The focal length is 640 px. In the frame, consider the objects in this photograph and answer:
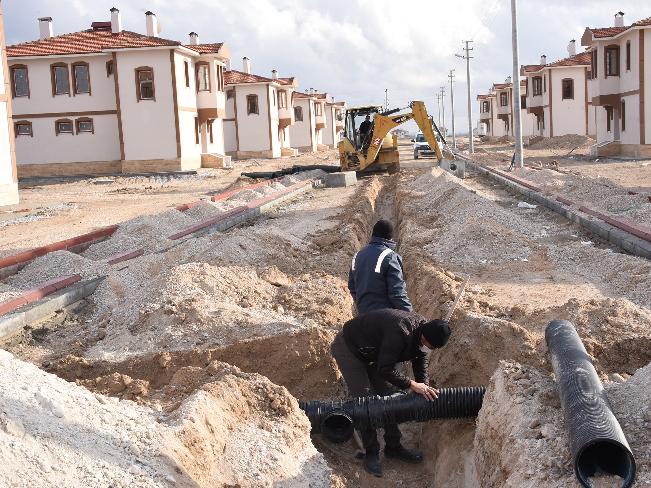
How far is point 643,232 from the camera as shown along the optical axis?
9.49m

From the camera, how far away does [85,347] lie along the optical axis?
681 centimetres

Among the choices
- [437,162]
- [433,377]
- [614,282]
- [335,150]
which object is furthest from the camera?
[335,150]

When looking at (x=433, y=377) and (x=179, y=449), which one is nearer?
(x=179, y=449)

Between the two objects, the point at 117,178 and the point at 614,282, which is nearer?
the point at 614,282

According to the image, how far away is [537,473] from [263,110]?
1727 inches

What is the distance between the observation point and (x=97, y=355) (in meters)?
6.38

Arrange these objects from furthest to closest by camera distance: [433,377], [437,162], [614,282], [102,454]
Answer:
[437,162], [614,282], [433,377], [102,454]

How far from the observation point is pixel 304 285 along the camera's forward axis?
826 centimetres

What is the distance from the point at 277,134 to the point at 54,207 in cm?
3103

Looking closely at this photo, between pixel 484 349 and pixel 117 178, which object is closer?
pixel 484 349

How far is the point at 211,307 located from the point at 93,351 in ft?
4.21

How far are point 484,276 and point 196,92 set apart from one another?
27.6m

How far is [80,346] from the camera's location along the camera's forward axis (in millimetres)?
6814

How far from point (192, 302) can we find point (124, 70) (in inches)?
1043

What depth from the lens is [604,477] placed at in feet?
9.79

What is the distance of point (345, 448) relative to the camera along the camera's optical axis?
5.38 meters

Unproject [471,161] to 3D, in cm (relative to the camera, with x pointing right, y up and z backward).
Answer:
(805, 455, -3487)

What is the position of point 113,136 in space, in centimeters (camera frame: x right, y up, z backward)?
(-1038, 528, -3161)

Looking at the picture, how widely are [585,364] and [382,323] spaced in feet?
4.90

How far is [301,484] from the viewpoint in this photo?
162 inches

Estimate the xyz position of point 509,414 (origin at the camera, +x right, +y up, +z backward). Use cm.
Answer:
(113, -105, -390)

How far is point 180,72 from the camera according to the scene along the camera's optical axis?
3118cm
